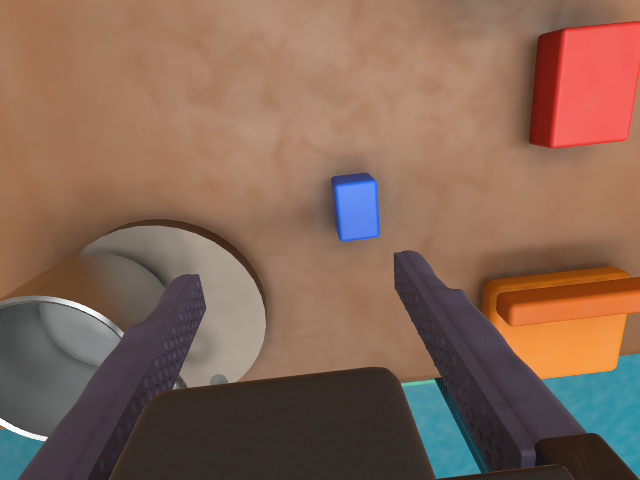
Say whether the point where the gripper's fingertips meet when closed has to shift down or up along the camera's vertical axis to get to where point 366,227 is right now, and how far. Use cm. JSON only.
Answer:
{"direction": "up", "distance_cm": 2.6}

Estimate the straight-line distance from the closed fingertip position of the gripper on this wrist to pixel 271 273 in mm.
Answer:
136

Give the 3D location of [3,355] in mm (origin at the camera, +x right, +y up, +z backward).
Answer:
(-196, -72, -244)

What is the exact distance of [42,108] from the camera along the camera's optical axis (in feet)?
0.827

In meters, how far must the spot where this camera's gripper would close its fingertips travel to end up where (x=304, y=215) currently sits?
0.124

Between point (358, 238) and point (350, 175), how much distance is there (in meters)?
0.044

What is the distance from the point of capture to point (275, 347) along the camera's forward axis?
0.323 metres

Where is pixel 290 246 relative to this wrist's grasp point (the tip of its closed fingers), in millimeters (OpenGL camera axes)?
(-13, 12, -127)

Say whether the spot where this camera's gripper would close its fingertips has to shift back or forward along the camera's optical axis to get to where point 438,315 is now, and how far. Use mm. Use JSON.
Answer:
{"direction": "back", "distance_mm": 51}

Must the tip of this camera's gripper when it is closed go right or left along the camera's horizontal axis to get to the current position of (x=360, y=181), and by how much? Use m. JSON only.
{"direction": "right", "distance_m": 0.035}

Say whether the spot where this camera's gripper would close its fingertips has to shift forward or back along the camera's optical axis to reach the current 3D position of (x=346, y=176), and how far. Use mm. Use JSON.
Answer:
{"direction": "forward", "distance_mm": 102}

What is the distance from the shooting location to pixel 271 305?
31.0 centimetres

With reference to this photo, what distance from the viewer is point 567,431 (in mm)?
74

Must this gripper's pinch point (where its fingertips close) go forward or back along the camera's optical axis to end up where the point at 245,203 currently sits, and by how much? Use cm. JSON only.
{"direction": "forward", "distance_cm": 11.4}

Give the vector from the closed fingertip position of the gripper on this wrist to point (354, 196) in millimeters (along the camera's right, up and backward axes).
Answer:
(31, 45, -86)

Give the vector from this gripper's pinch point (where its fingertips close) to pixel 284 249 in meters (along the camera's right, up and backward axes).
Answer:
(-0.018, 0.010, -0.127)

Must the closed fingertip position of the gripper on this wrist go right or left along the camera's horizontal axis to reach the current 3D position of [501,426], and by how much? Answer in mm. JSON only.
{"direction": "right", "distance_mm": 45}

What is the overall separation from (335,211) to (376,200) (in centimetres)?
2.8

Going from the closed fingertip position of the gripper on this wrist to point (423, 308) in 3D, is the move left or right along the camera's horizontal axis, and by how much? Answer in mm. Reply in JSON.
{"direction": "right", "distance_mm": 42}

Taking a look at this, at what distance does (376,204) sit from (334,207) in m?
0.030
